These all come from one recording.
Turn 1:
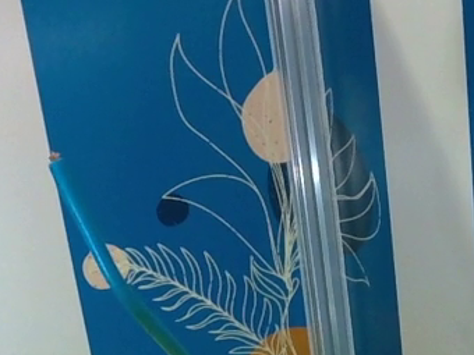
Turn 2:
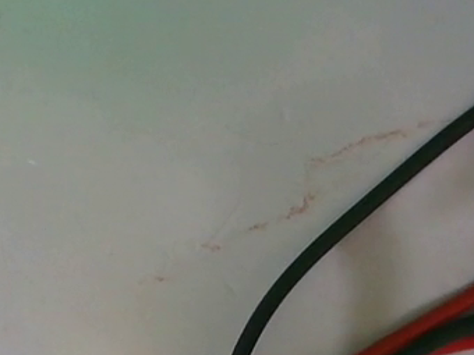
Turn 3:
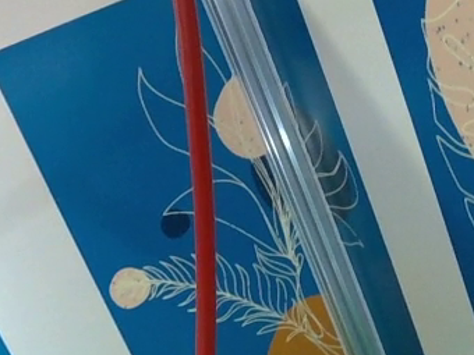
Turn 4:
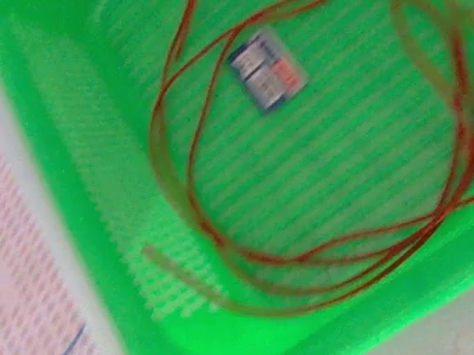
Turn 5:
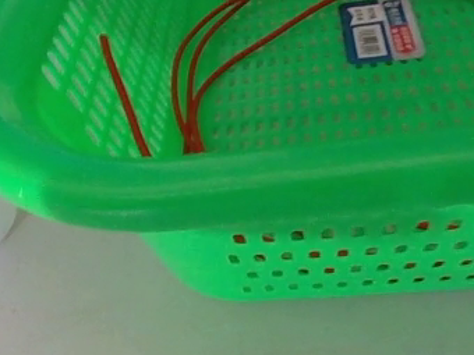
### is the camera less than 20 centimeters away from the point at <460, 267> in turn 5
yep

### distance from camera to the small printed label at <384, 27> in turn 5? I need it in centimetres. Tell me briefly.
Somewhere near 27.6 centimeters.

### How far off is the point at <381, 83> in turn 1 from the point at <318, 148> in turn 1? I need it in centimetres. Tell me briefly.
That's roughly 12.9 centimeters.

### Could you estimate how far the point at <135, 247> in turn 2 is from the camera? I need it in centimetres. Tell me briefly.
It's 10.8 centimeters away.

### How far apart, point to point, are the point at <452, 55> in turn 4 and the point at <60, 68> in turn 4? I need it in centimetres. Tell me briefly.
Close to 25.0 centimeters.

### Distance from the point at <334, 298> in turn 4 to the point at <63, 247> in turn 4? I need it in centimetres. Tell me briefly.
My estimate is 15.5 centimeters.

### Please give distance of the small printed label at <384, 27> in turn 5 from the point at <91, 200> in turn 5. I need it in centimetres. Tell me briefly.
Close to 21.6 centimeters.

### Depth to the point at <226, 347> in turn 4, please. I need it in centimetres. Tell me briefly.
Maybe 27.1 centimeters.

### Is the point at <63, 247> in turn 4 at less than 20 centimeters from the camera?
nope

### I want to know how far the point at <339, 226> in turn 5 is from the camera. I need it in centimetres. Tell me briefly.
Maybe 13.2 centimeters.

